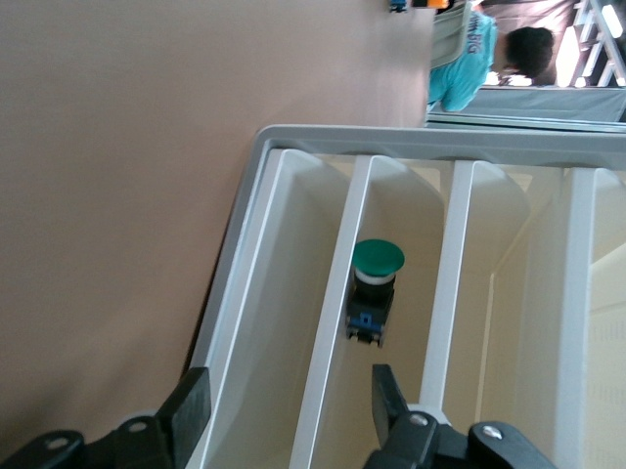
the green-capped button near (376, 290) lateral side:
Right
the green-capped button near (376, 290) observed depth:
268 mm
the green-capped button near (376, 290) up/down from approach axis (gripper frame):
Up 16 mm
